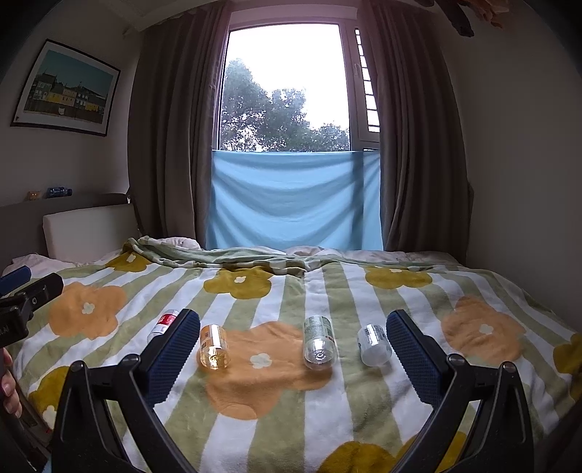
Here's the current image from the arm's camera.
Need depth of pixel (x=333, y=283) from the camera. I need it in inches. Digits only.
27.3

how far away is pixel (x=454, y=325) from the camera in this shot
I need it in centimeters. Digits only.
42.2

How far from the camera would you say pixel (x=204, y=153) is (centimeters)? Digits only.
112.0

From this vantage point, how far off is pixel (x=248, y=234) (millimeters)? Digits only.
1328

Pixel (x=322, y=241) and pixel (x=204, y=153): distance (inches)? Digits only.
34.5

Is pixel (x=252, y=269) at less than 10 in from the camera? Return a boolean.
false

